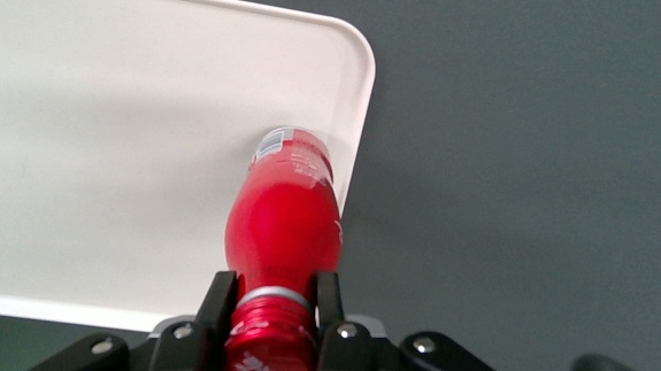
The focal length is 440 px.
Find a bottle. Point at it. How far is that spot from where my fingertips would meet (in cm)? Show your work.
Where the fingertips would meet: pixel (270, 296), depth ≈ 15.5 cm
Bottle: pixel (284, 229), depth ≈ 15.8 cm
Ahead = object depth − fingertip depth = 15.8 − 15.5 = 0.3 cm
Right of the fingertips ≈ 0.5 cm
Down from the fingertips ≈ -2.3 cm
Distance = √(ahead² + right² + down²) = √(0.3² + 0.5² + (-2.3)²) = 2.4 cm
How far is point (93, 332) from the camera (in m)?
0.351
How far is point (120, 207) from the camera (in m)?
0.314
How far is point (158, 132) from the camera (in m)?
0.296
